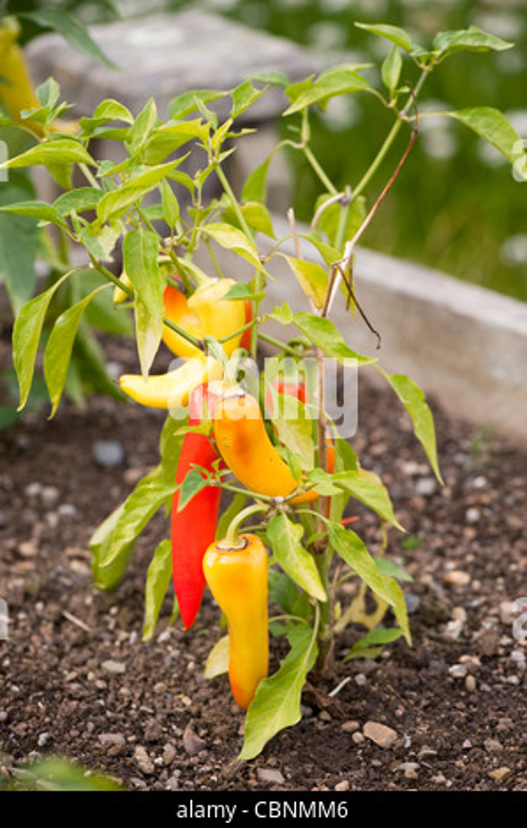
Question: For the red chili pepper located at (194, 511), is its width over 4 cm?
Answer: no

Question: How far does the camera sit from the yellow chili pepper located at (242, 608)? I need it in centimeters.
Answer: 99.4 cm

Question: What is the longest dimension of the plant stem located at (390, 138)? I need it in centimeters.
Answer: 7.9 cm

Question: I'm about to grab the plant stem located at (390, 138). How wide is it? I need it in centimeters.
Answer: 0.4 cm

Question: What's your best estimate of how long the green leaf located at (145, 291) is? I need it in centimeters.
Answer: 7.0 cm

Question: Tell me the distance from the viewpoint to the plant stem located at (390, 138). I need it in centimeters.
Answer: 100.8 cm

